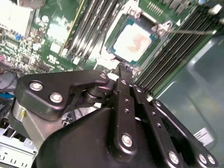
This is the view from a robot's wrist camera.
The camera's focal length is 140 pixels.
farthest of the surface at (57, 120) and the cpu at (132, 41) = the cpu at (132, 41)
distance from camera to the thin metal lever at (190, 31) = 0.189 m
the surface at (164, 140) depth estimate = 0.074 m
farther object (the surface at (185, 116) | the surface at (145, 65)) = the surface at (145, 65)
